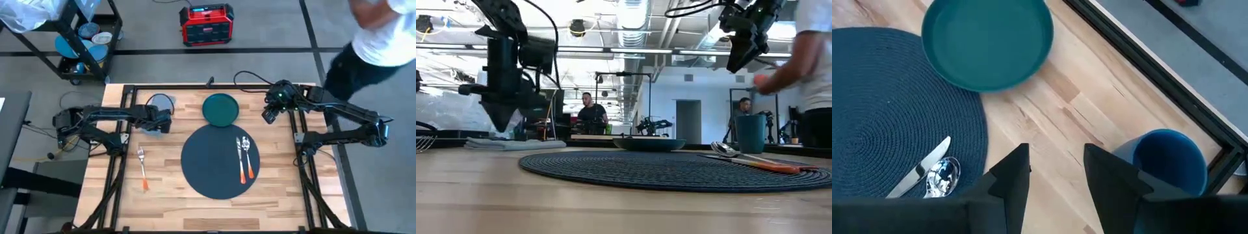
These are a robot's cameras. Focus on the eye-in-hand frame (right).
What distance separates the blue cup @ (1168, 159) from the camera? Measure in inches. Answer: 10 inches
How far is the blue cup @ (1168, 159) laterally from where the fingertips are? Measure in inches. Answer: right by 6 inches
